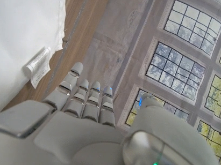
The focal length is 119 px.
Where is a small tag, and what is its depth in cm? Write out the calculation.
Position in the image: (38, 66)
Opposite edges: (30, 77), (51, 51)
Apparent span = sqrt((51 - 30)^2 + (77 - 51)^2) = 33 px
True span ≈ 5.3 cm
Distance from the camera = focal length * true span / apparent span = 119 * 5.3 / 33 = 19.1 cm
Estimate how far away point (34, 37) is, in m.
0.17
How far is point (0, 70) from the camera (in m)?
0.14
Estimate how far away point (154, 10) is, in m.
0.57
